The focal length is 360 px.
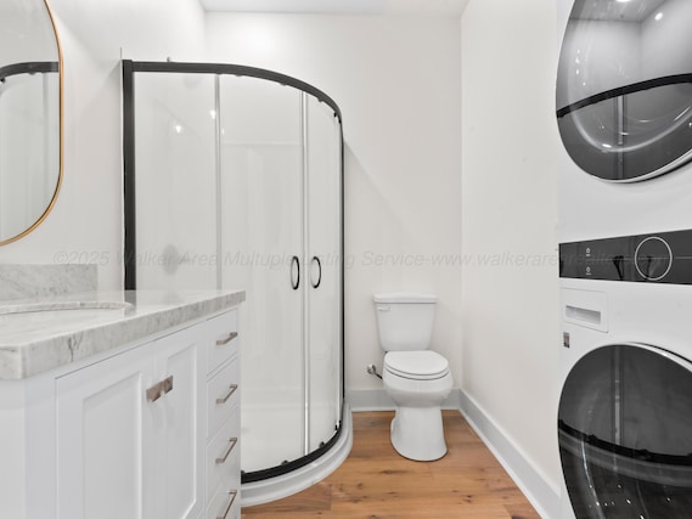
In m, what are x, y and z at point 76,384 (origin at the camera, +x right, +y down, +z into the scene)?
(-0.37, 0.17, 0.52)

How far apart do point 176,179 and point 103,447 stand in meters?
1.25

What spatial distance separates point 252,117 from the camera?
1.67 m

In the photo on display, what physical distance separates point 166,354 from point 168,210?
3.31ft

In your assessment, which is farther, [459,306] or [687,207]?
[459,306]

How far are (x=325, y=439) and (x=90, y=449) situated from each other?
4.59 ft

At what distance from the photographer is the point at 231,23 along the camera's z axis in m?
2.39

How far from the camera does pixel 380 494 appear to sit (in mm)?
1537

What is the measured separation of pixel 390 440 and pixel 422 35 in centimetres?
252

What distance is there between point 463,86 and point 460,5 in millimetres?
493

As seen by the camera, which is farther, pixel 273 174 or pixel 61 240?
pixel 273 174

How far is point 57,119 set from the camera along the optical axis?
1.20m

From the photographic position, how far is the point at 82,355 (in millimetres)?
517

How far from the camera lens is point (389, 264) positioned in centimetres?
239

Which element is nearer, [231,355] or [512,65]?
[231,355]

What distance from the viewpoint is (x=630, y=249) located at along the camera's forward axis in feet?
2.08

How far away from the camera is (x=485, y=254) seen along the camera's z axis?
2031 millimetres

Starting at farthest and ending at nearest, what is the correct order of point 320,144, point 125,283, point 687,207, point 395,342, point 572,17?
point 395,342
point 320,144
point 125,283
point 572,17
point 687,207

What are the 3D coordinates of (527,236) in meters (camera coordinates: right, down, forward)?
(0.79, -0.10, 1.54)

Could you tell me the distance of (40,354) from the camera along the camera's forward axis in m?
0.45

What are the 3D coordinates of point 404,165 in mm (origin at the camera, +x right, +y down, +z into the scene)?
(392, -621, 2398)

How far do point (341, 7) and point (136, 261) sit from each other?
6.46ft

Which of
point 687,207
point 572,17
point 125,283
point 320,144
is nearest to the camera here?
point 687,207
